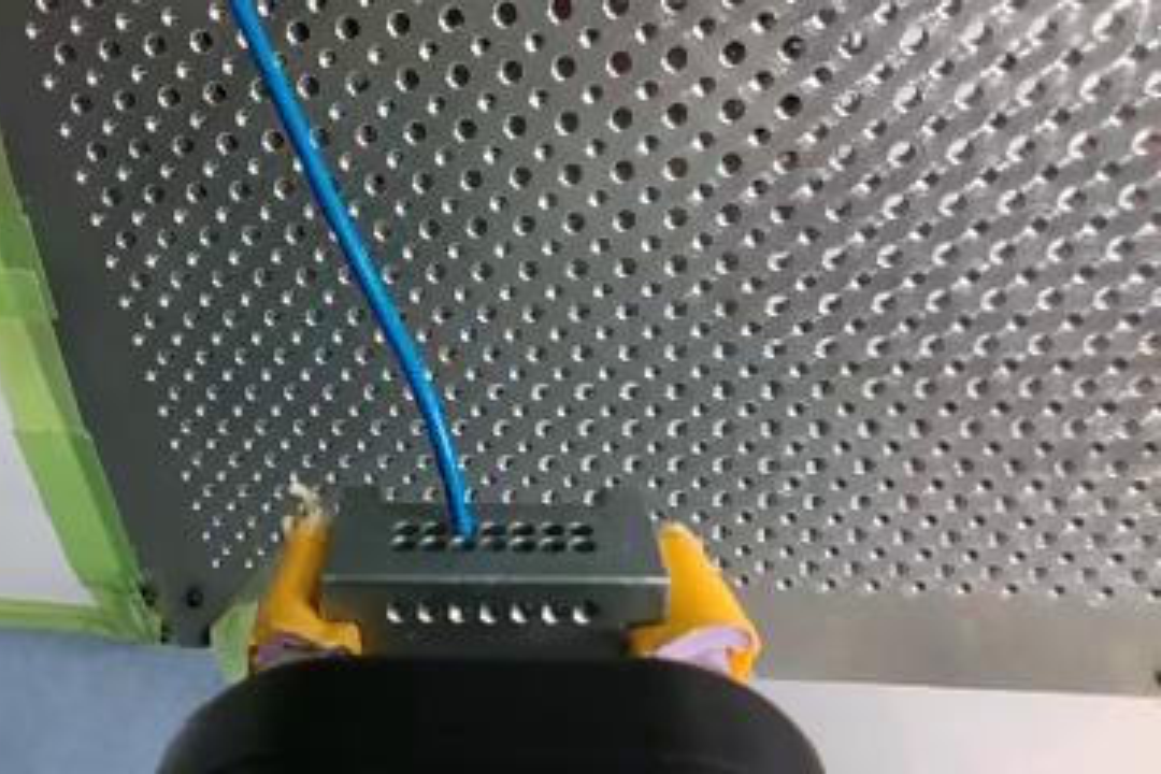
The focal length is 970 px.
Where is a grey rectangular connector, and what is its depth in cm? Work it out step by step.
Pixel: (495, 588)
Edge pixels: (324, 570), (665, 570)
Span in pixels = 665 − 324 = 341 px
True span ≈ 4.4 cm
Distance = focal length × true span ÷ span in pixels = 970 × 4.4 ÷ 341 = 12.5 cm
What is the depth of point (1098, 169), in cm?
34.5
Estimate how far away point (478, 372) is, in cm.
44.2
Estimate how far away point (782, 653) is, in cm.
49.9
